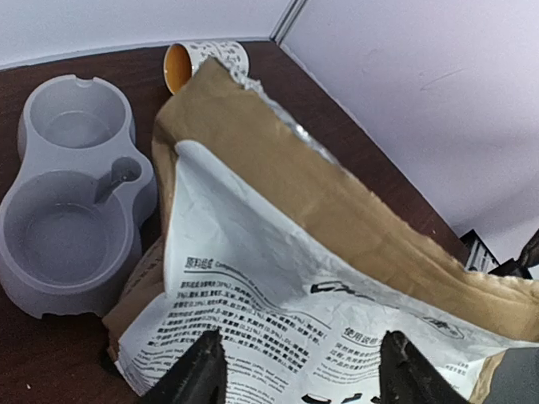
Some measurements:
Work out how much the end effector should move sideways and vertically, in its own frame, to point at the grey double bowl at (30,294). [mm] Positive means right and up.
-230, -92

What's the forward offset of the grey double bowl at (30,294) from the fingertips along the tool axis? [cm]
8.4

